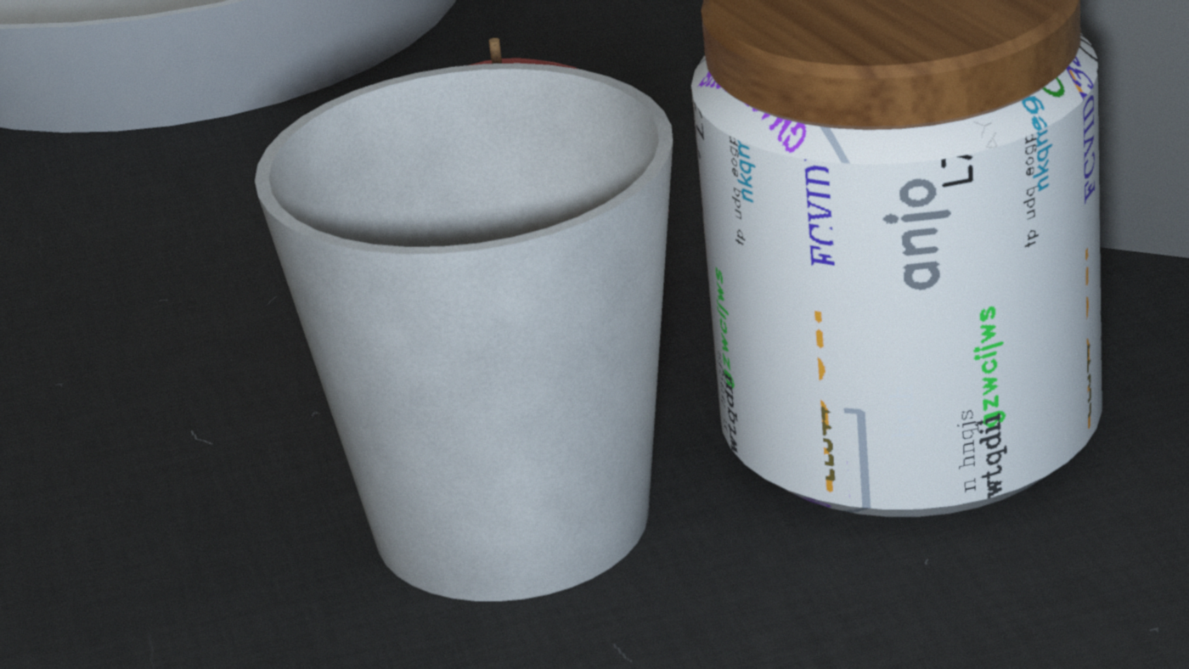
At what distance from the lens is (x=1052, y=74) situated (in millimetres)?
631

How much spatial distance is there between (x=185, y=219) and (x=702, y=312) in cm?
16.2

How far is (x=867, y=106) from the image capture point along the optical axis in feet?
2.029

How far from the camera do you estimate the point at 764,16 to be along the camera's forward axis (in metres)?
0.642

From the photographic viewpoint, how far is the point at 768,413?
0.669 metres

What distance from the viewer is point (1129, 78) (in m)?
0.743

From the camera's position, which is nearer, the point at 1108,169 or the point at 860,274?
the point at 860,274

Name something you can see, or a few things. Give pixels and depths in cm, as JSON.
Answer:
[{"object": "jar", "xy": [901, 244], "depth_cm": 63.0}]

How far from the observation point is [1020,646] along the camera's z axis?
626 millimetres

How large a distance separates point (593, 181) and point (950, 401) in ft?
0.313

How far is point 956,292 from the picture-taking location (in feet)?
2.088

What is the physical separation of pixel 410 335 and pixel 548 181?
8.0cm

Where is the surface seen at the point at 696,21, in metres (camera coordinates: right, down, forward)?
(0.032, -0.097, 0.918)

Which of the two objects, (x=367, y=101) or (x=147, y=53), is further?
(x=147, y=53)

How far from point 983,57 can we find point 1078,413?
0.320 ft

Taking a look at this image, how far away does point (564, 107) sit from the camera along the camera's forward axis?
2.203 ft

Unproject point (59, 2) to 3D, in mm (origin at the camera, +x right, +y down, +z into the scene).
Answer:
(-175, -108, 970)
